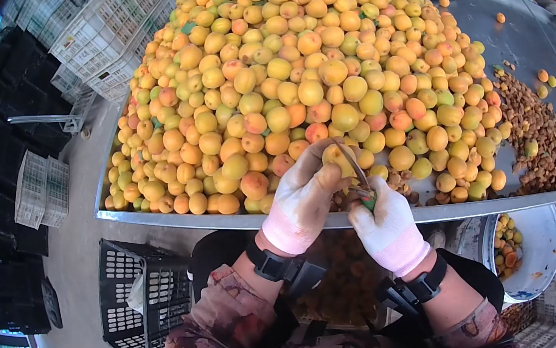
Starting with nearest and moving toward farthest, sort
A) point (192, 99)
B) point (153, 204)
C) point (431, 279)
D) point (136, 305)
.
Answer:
point (431, 279) → point (192, 99) → point (153, 204) → point (136, 305)

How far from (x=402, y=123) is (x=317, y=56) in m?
0.194

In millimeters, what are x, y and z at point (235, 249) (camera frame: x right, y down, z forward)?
(-72, 122, 364)

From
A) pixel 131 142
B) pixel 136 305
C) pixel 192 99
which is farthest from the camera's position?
pixel 136 305

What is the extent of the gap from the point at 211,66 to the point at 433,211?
0.464 m

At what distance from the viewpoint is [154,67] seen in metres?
0.478

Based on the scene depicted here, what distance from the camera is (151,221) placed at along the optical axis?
44.6 centimetres

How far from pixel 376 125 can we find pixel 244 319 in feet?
1.253

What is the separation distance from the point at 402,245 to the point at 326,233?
0.340 m

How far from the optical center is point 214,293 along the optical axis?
0.875 ft

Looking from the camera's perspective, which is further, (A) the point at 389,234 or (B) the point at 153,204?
(B) the point at 153,204

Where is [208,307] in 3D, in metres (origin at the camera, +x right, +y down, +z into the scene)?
(-0.100, 0.174, 0.266)

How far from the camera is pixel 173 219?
428 millimetres

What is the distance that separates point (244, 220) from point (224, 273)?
12.0 centimetres

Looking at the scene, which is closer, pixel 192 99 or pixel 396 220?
pixel 396 220

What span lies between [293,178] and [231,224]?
17.7 cm

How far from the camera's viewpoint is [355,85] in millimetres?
344

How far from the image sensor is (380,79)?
34.5 cm

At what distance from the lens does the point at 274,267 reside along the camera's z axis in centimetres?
26.8

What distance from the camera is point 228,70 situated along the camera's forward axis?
0.379 m

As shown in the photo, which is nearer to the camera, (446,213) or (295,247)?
(295,247)

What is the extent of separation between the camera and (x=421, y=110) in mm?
332

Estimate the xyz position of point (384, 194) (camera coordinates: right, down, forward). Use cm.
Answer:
(11.8, 2.3, 23.9)
